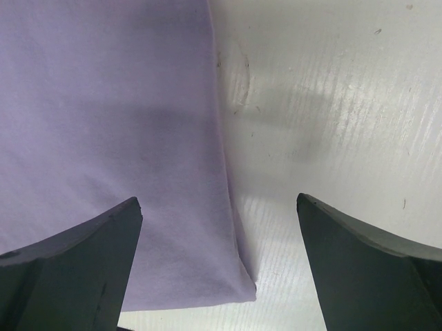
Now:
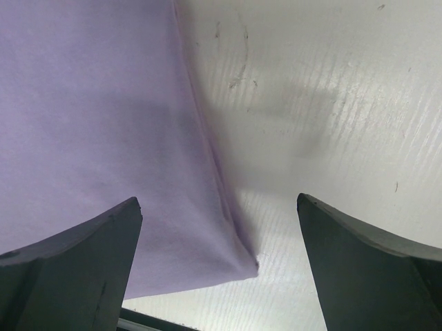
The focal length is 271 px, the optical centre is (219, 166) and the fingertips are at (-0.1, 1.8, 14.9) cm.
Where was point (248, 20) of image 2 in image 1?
[248, 50]
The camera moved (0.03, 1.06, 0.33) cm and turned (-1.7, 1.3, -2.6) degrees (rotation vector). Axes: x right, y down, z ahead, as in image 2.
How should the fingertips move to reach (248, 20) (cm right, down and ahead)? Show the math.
Same point in image 1: (248, 50)
Lens distortion: small
Without the rotation = (248, 50) rotated by (1.7, -1.3, 2.6) degrees = (248, 42)
Disparity in y = 42 − 20 = 22 px
Pixels from centre = 42 − 166 = -124 px
Depth = (focal length × move down − pixels from centre × move ahead) / disparity = (271 × 1.06 − (-124) × 0.33) / 22 = (287.26 − (-40.92)) / 22 = 328.18 / 22 = 14.9 cm
Right of the camera = (x − centre x) × depth / focal length = (248 − 219) × 14.9 / 271 = 1.6 cm
Down from the camera = (y − centre y) × depth / focal length = (20 − 166) × 14.9 / 271 = -8.0 cm
From the fingertips = (right, down, depth) − fingertips = (1.6, -8.0, 14.9) − (-0.1, 1.8, 14.9) = (1.7, -9.8, 0.0) cm
Between the fingers? no
